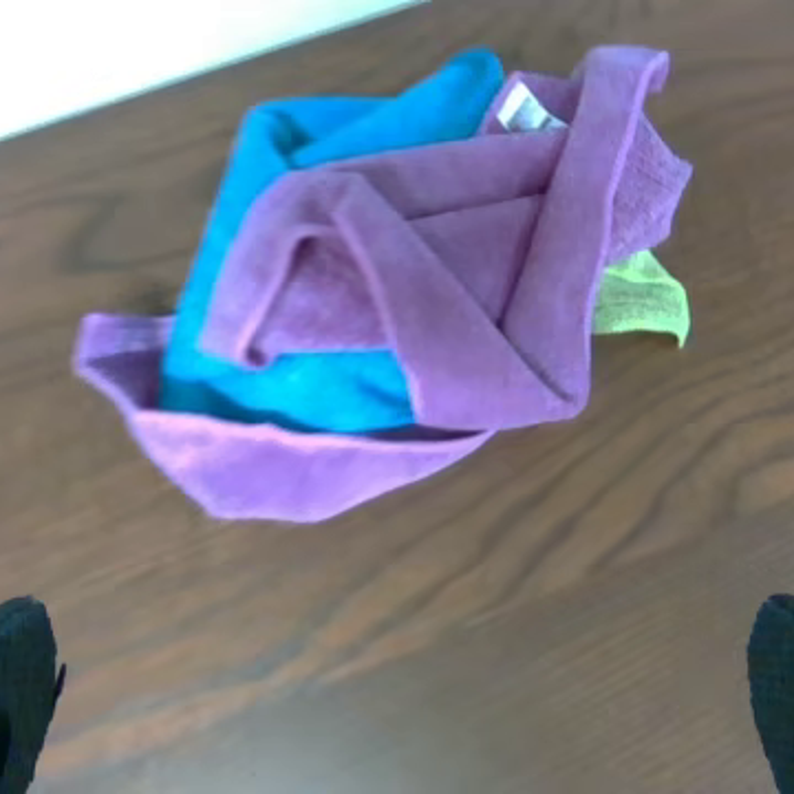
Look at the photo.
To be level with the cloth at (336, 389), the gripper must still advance 21.9 centimeters.
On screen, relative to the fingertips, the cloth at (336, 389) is higher.
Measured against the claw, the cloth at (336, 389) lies left.
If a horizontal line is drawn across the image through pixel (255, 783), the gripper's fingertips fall above it.
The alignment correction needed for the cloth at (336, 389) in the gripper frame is 2.5 centimeters left and 5.9 centimeters down.
